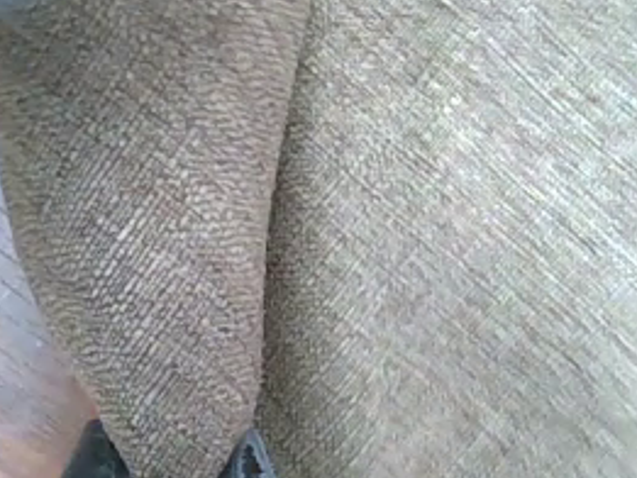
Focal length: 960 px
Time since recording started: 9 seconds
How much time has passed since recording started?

9 seconds

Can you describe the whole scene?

A brownish-grey textured fabric fills most of the view, with a raised fold on the left side. Dark gripper tips show at the bottom edge, on either side of the fold. A smoother surface with a pinkish tint is visible at the lower left.

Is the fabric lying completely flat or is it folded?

Folded

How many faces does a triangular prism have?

Five

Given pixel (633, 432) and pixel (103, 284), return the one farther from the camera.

pixel (633, 432)

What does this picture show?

It shows a close-up of a brownish-grey ribbed fabric with a raised fold near the dark tips of a gripper.

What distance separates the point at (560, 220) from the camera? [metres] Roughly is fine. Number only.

0.16

